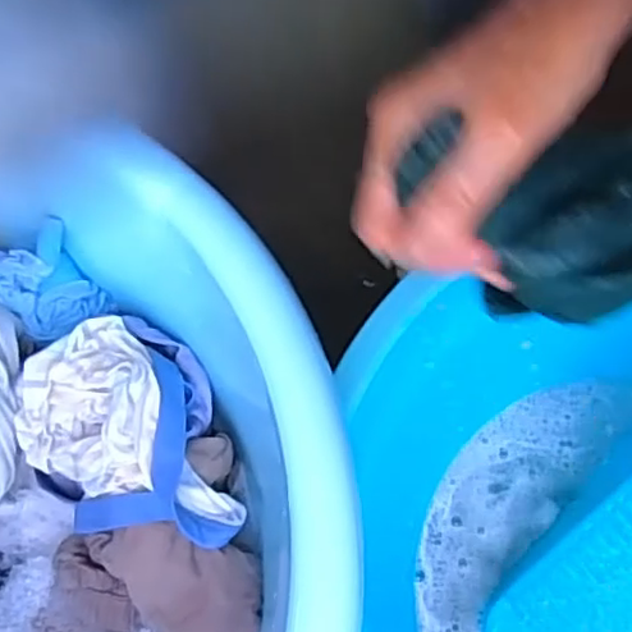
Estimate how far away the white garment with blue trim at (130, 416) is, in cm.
49.8
